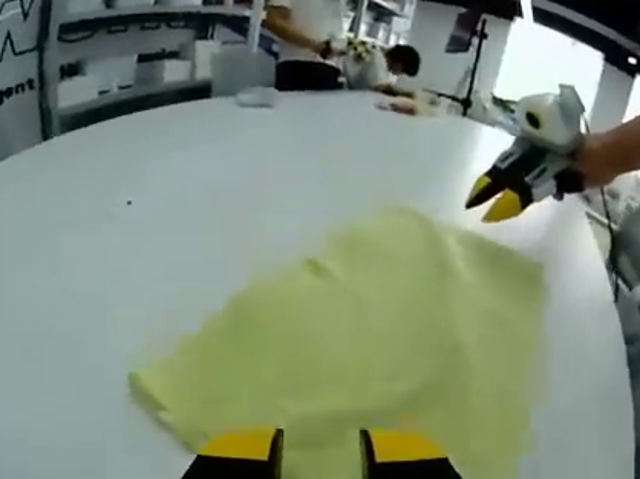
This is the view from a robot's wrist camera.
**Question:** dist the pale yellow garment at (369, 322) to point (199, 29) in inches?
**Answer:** 120 inches

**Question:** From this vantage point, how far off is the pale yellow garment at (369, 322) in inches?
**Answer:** 9 inches

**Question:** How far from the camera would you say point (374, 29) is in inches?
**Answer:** 137 inches

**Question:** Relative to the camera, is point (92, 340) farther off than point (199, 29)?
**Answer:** no

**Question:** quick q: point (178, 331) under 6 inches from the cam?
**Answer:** no

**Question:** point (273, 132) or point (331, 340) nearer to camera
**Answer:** point (331, 340)

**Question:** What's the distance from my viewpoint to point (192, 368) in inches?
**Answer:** 7 inches

